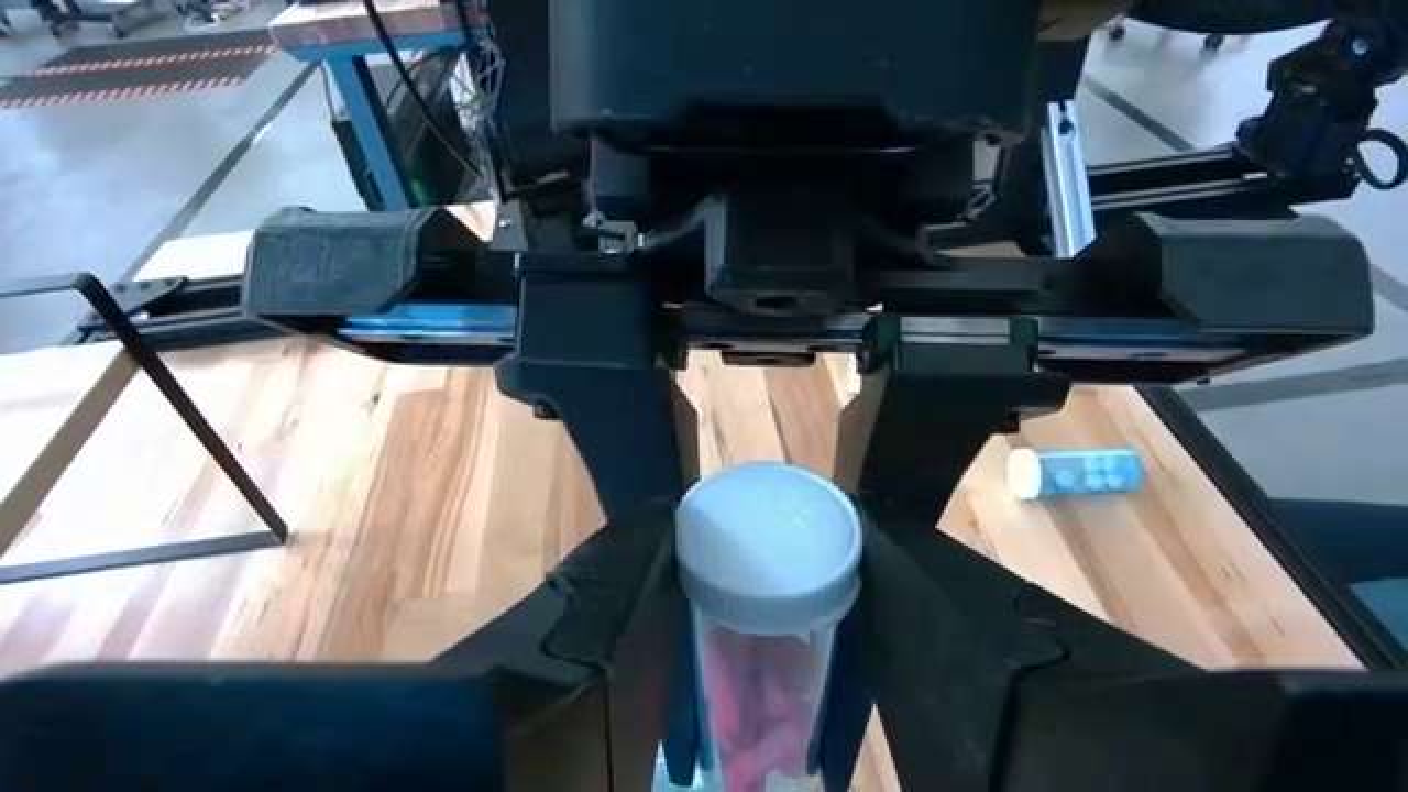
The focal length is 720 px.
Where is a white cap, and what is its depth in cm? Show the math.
Location: (764, 518)
Edges: (768, 463), (768, 634)
Span in the image = 634 - 463 = 171 px
Real span ~ 2.5 cm
Distance = focal length * real span / span in the image = 720 * 2.5 / 171 = 10.5 cm
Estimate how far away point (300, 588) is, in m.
0.380
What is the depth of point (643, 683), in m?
0.071
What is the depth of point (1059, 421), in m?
0.424
